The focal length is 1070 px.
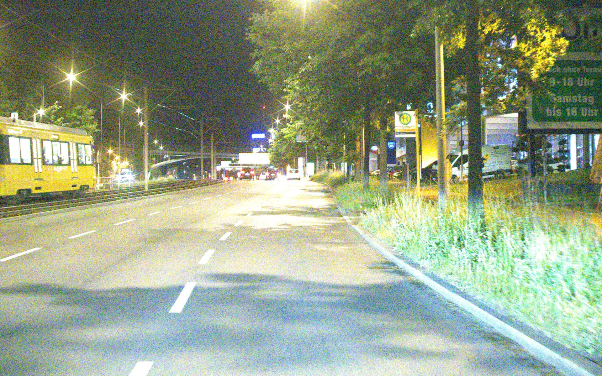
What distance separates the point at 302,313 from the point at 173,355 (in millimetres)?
2785

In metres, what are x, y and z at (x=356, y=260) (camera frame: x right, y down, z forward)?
(0.99, 1.32, 18.74)

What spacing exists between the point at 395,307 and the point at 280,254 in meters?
7.67

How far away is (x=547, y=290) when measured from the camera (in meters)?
10.3

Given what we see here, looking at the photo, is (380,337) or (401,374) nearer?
(401,374)

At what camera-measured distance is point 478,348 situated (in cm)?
958

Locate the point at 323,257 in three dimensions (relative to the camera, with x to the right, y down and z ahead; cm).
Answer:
(43, 129, 1906)

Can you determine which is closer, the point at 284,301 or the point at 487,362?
the point at 487,362

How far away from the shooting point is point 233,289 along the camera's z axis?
13889 mm

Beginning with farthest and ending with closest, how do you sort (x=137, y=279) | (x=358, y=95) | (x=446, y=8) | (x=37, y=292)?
(x=358, y=95)
(x=446, y=8)
(x=137, y=279)
(x=37, y=292)

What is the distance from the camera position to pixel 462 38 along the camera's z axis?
863 inches

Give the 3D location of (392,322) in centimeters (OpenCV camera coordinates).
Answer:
(96, 143, 1113)

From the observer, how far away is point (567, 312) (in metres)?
9.51

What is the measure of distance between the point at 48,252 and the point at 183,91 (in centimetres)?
5883

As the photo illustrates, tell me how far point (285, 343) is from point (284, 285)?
491 centimetres

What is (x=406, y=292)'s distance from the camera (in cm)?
1377

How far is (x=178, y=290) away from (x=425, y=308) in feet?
10.9

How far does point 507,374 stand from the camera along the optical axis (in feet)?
27.4

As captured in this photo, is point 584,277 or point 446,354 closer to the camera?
point 446,354

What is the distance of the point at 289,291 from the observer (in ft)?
45.8

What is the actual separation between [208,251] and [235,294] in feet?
22.5

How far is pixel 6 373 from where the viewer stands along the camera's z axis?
8106 mm

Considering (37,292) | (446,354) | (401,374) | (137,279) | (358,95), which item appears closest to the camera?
(401,374)
